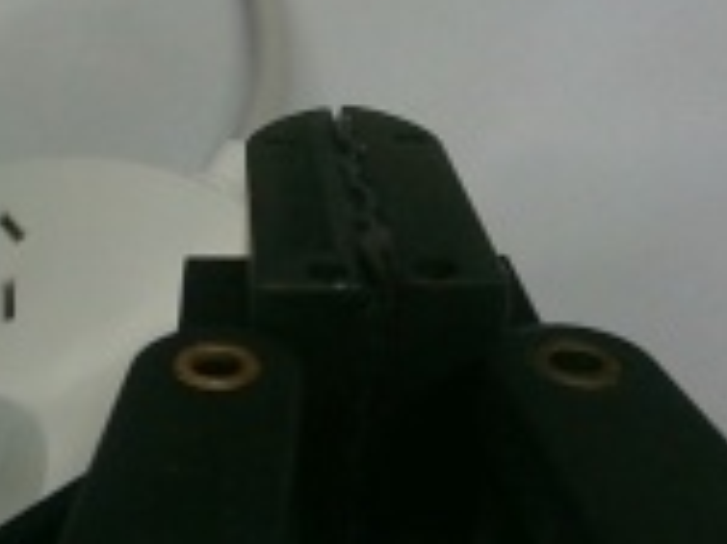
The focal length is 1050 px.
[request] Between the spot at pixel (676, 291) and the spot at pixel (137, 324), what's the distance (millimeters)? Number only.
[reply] 89
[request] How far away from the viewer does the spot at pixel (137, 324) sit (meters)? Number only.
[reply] 0.15
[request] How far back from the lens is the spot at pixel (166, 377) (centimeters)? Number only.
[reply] 7
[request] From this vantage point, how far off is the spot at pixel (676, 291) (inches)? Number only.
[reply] 7
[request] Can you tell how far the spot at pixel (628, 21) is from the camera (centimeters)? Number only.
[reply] 21
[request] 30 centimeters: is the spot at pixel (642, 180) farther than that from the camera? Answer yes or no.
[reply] no
